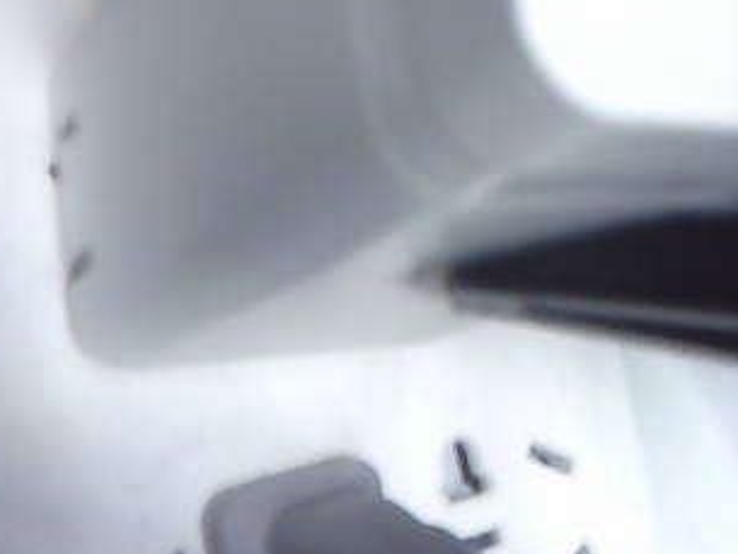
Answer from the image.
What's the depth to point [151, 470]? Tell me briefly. In this image, the depth of point [151, 470] is roughly 4.4 in.
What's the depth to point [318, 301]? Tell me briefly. In this image, the depth of point [318, 301] is roughly 3.6 in.
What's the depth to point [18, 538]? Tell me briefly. In this image, the depth of point [18, 538] is roughly 4.0 in.
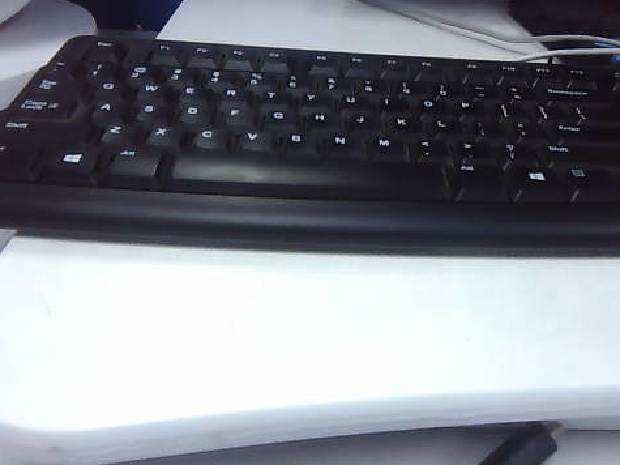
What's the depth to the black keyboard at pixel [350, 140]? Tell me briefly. In this image, the depth of the black keyboard at pixel [350, 140] is roughly 10.4 in.
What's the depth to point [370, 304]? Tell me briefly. In this image, the depth of point [370, 304] is roughly 8.4 in.
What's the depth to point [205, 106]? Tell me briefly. In this image, the depth of point [205, 106] is roughly 11.2 in.
